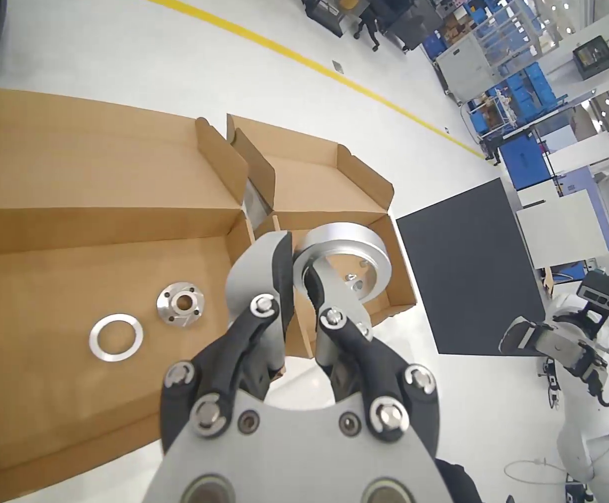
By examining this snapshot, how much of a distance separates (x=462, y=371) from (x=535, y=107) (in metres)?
5.787

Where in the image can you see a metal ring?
[347,239]

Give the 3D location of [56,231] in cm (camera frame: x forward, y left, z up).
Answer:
(22.2, 25.2, 2.1)

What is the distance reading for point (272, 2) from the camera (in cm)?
191.6

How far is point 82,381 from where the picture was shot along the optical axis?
0.220m

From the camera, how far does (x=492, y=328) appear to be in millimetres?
1030

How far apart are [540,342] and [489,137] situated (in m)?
7.009

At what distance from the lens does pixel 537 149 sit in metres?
5.030

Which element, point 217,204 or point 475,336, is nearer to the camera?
point 217,204

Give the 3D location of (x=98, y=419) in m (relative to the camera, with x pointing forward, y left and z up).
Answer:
(0.218, 0.211, -0.171)

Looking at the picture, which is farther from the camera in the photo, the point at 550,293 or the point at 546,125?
the point at 546,125

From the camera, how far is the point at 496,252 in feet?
3.265

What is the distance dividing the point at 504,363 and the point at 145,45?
14.957ft

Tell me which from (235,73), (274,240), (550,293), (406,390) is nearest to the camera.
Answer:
(406,390)

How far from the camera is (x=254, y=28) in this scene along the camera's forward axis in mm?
1689

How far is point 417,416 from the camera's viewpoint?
0.064 metres

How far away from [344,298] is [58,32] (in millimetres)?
1650

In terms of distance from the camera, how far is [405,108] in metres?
3.152
